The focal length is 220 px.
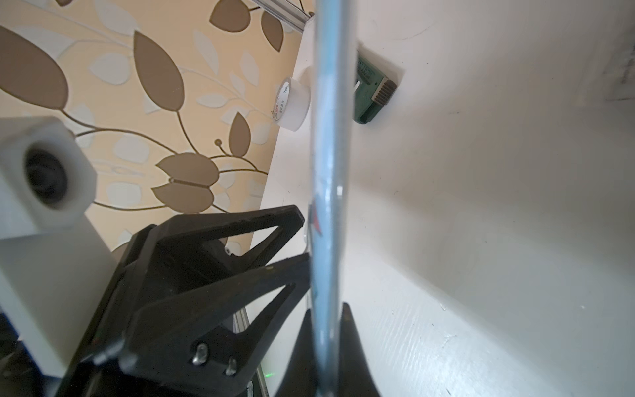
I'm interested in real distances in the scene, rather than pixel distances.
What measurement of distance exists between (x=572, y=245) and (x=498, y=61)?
132 millimetres

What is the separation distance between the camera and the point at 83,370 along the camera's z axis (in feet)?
0.295

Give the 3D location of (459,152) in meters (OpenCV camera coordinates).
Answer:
(0.114, -0.033, 0.186)

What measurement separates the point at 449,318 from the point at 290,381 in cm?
16.0

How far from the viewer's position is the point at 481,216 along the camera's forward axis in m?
0.166

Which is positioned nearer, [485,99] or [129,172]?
[485,99]

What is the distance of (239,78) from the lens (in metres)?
0.583

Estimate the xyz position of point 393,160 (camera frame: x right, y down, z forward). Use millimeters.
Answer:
(77, -35, 242)

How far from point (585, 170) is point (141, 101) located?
2.296ft

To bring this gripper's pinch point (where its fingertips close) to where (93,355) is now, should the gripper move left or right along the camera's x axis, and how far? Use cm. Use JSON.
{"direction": "left", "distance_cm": 9.4}

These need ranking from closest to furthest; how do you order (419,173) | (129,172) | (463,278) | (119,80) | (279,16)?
(463,278)
(419,173)
(119,80)
(129,172)
(279,16)

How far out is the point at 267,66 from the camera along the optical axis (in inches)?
23.89

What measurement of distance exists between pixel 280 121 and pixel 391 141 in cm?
28.3

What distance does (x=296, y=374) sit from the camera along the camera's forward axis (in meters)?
0.063

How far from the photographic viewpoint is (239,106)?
1.967 ft

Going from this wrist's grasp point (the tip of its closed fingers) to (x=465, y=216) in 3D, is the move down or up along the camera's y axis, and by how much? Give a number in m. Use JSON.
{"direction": "up", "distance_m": 0.034}

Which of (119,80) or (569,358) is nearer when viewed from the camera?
(569,358)

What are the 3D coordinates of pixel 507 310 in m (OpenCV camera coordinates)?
(0.120, 0.070, 0.145)

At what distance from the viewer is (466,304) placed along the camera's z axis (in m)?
0.164

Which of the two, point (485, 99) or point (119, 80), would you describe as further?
point (119, 80)

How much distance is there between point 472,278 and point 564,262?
5.1 centimetres

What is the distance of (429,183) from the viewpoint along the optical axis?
0.670 ft

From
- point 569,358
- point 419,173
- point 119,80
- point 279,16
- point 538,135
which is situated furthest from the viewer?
point 279,16

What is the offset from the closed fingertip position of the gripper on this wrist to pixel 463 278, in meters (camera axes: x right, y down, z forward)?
(0.106, 0.008, 0.073)

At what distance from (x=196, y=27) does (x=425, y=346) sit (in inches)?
27.42

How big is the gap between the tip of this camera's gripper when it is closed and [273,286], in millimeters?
31

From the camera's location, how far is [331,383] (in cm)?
6.9
